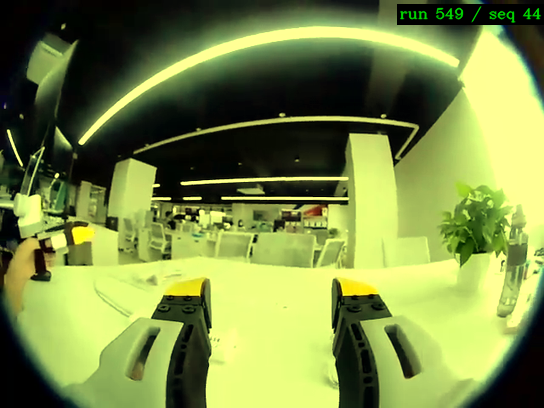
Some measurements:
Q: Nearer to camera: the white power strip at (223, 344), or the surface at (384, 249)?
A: The white power strip at (223, 344)
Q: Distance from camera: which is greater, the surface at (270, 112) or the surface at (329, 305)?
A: The surface at (270, 112)
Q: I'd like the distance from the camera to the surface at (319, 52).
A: 1.38 meters
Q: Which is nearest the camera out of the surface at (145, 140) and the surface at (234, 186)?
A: The surface at (145, 140)
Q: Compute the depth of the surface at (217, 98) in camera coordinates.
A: 2.23 meters
